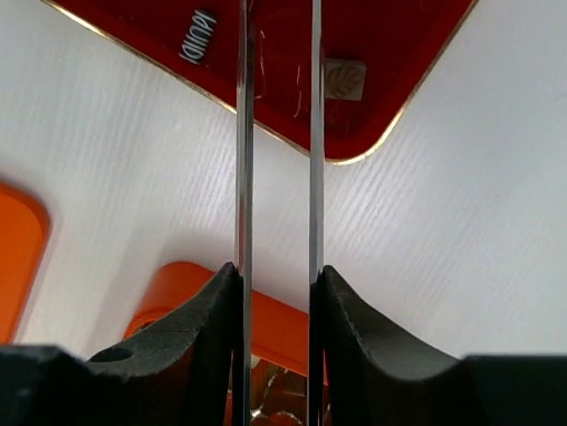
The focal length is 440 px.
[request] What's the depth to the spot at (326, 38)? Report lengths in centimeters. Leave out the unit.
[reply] 23.2
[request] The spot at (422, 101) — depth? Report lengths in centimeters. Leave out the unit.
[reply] 24.6
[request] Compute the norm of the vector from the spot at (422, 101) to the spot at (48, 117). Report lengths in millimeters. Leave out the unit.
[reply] 212
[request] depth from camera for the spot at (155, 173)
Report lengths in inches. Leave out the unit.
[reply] 10.3
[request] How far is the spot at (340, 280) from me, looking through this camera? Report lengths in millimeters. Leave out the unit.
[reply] 125
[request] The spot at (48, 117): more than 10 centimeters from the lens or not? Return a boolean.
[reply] true
